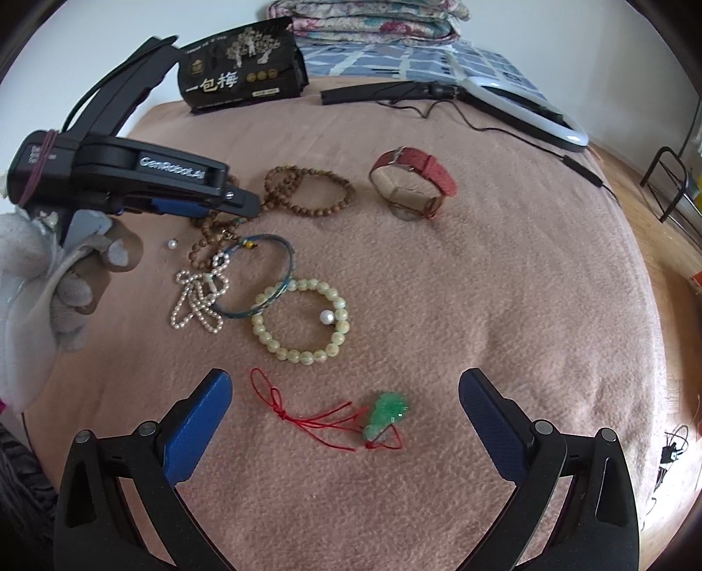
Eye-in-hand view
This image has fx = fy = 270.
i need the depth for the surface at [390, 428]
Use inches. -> About 5.2 inches.
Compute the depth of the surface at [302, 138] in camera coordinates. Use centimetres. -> 27.5 centimetres or so.
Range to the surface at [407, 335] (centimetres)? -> It's about 15.5 centimetres away.
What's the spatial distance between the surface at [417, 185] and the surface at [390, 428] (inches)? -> ~7.5 inches
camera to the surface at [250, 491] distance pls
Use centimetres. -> I'd estimate 11.5 centimetres.
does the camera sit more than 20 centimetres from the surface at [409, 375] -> No
